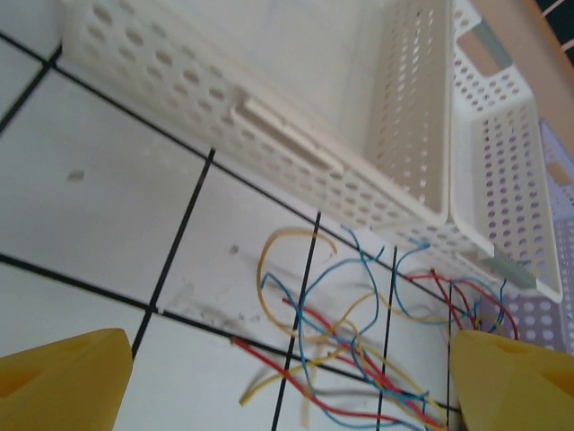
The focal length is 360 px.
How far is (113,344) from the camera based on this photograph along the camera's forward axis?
86 mm

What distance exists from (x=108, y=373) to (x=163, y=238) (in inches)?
4.98

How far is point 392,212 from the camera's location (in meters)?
0.253

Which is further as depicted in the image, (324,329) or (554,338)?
(554,338)

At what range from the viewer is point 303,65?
312 millimetres

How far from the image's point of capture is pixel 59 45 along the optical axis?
19.3 centimetres

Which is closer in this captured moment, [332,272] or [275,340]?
[275,340]

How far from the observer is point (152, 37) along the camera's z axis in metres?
0.156

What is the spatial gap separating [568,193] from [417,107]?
1.428 feet

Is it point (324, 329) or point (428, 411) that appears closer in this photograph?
point (324, 329)

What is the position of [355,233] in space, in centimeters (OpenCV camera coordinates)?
(6.1, 1.3, 30.9)

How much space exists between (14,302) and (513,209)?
1.555ft

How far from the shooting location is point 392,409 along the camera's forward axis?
28.7 cm

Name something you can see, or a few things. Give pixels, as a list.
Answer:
- cables (359, 333)

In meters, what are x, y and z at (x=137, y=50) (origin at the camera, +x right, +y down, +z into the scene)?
(-0.071, -0.080, 0.168)

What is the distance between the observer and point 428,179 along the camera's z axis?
26.9 cm

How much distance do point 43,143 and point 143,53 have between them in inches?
2.71

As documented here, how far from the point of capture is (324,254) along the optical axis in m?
0.280
